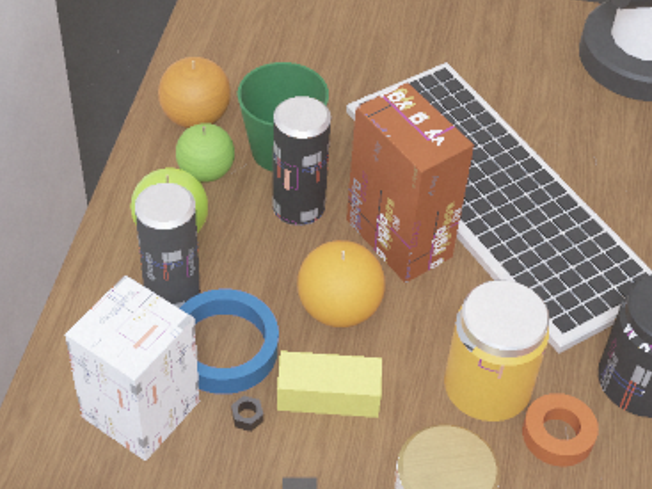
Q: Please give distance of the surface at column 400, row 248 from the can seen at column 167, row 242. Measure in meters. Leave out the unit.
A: 0.23
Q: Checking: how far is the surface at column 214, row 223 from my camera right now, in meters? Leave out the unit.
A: 1.27
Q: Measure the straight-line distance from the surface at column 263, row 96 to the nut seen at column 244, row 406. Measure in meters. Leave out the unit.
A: 0.35
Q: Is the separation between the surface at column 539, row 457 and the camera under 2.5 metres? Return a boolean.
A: True
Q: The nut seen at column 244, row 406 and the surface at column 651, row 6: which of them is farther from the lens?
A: surface at column 651, row 6
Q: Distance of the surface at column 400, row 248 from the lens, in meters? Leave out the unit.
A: 1.20
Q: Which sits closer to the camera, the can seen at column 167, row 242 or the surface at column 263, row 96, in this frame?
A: can seen at column 167, row 242
